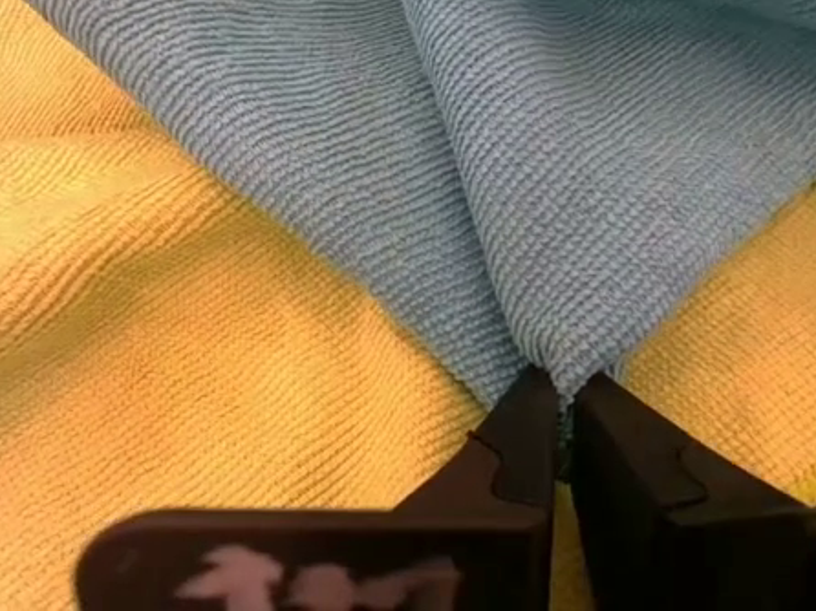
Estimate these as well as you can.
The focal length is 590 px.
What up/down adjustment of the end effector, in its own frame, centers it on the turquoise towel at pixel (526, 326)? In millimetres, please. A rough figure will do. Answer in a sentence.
On the wrist cam picture, the turquoise towel at pixel (526, 326) is away from where the fingers aim, vertically, by 14 millimetres up.
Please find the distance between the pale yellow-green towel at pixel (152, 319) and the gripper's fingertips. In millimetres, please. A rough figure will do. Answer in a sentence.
Measured at the fingertips, my distance to the pale yellow-green towel at pixel (152, 319) is 84 millimetres.
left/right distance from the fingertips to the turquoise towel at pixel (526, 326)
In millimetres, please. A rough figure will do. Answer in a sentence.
Lining my fingers up with the turquoise towel at pixel (526, 326) takes a sideways move of 6 millimetres left.
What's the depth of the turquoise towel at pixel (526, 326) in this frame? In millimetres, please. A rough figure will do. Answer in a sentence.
The depth at the turquoise towel at pixel (526, 326) is 100 millimetres.
